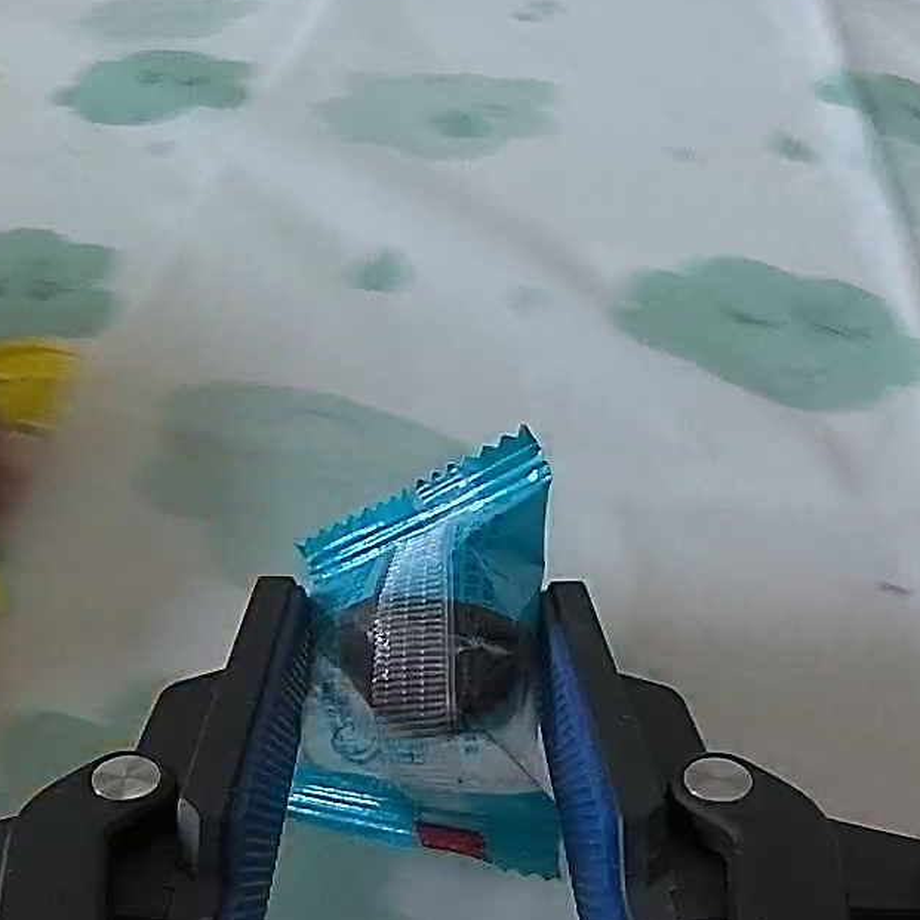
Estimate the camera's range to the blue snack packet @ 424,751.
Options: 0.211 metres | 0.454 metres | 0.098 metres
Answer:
0.098 metres
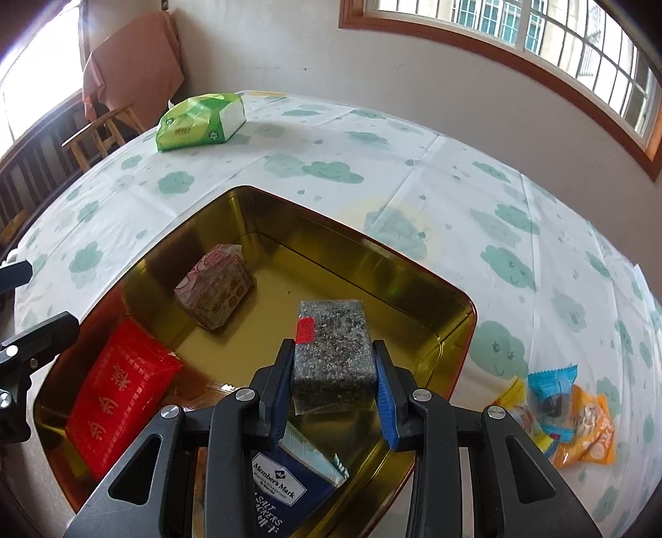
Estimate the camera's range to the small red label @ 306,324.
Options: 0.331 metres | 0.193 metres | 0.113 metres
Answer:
0.113 metres
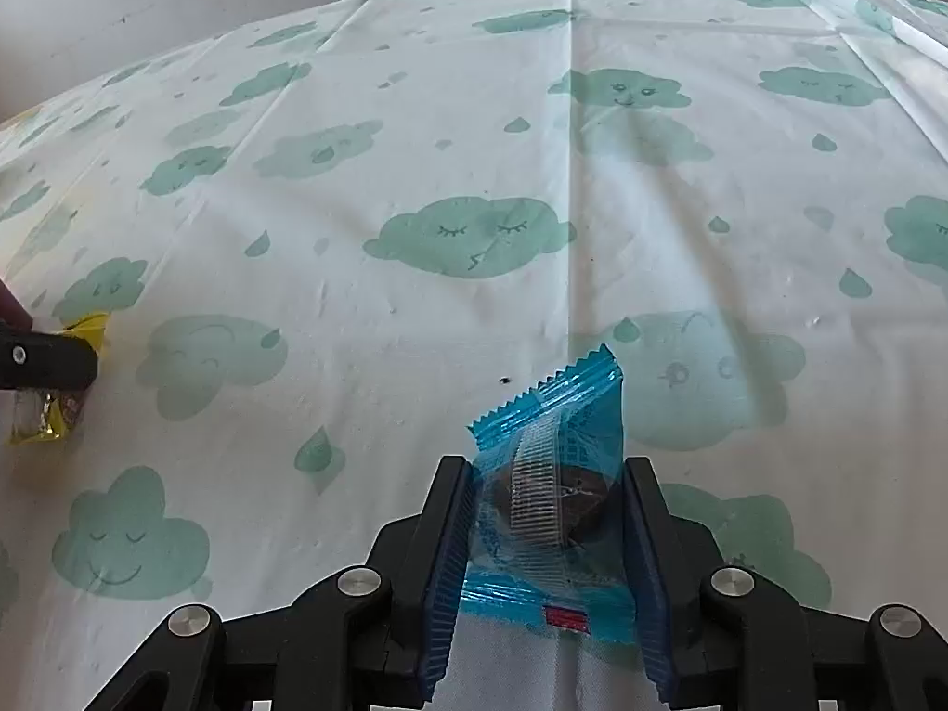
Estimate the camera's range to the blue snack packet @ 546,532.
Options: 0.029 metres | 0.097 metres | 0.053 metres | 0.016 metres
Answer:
0.097 metres
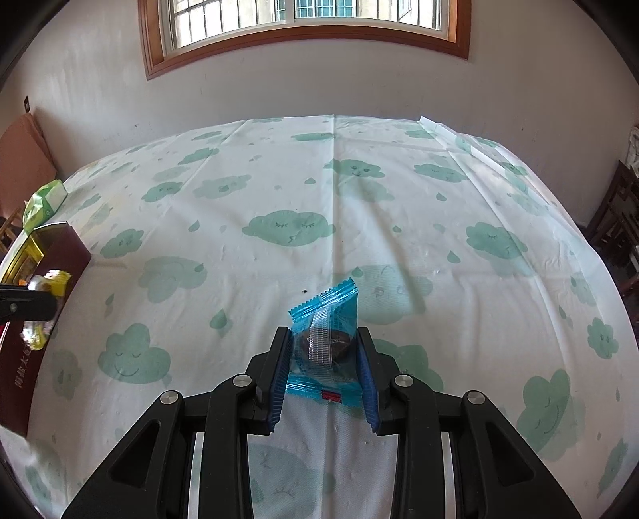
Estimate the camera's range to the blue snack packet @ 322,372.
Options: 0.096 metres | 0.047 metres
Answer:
0.096 metres
